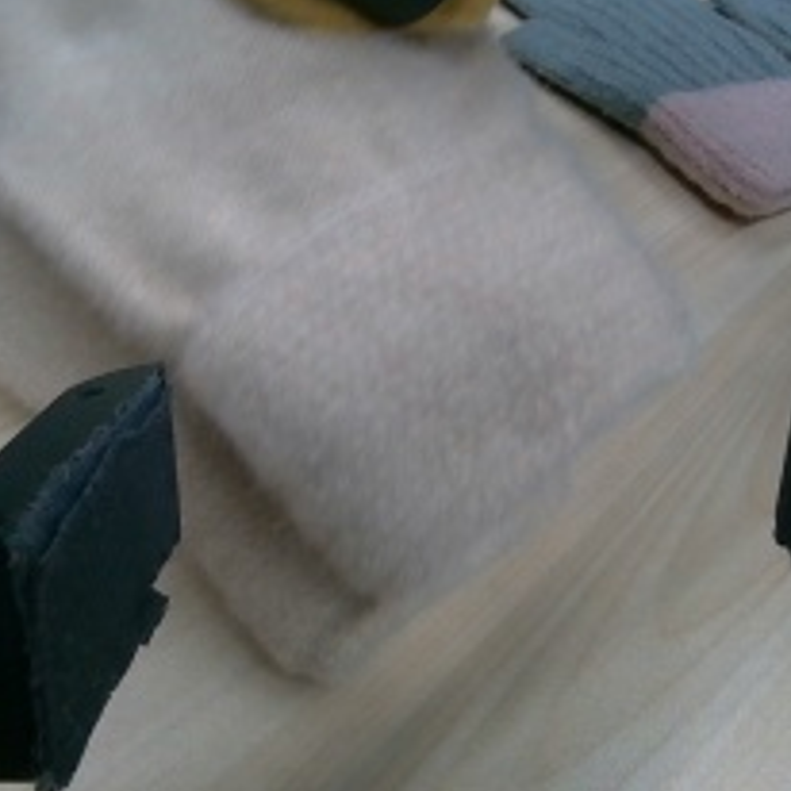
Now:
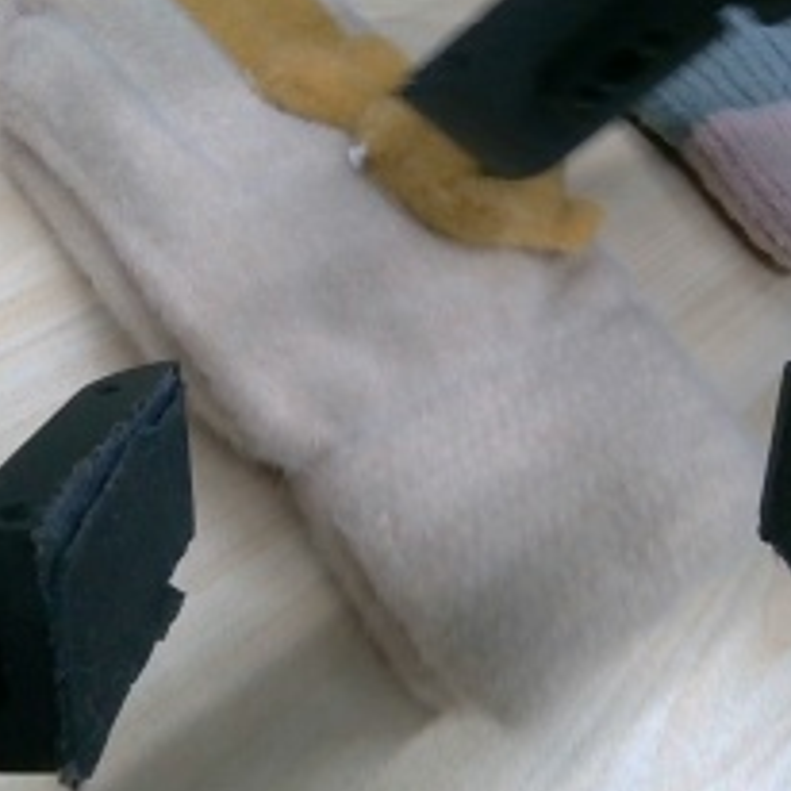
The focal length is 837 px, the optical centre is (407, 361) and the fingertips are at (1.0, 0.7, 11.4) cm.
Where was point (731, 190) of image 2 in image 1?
[686, 155]
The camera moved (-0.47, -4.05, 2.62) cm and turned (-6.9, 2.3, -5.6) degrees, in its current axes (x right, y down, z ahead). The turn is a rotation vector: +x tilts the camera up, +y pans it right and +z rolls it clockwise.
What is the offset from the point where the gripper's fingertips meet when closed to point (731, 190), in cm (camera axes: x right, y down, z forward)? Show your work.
Match in image 1: (686, 155)
Lens distortion: small
With the camera's turn undone = (686, 155) rotated by (6.9, -2.3, 5.6) degrees = (682, 76)
Shift in y = 76 − 190 = -114 px
Pixels from centre = 76 − 361 = -285 px
Depth = (focal length × move down − pixels from centre × move ahead) ÷ shift = (837 × (-4.05) − (-285) × 2.62) ÷ (-114) = (-3389.85 − (-746.7)) ÷ (-114) = -2643.15 ÷ (-114) = 23.2 cm
Right of the camera = (x − centre x) × depth ÷ focal length = (731 − 407) × 23.2 ÷ 837 = 9.0 cm
Down from the camera = (y − centre y) × depth ÷ focal length = (190 − 361) × 23.2 ÷ 837 = -4.7 cm
From the fingertips = (right, down, depth) − fingertips = (9.0, -4.7, 23.2) − (1.0, 0.7, 11.4) = (8.0, -5.4, 11.8) cm
Would the fingertips close on that exact spot? no
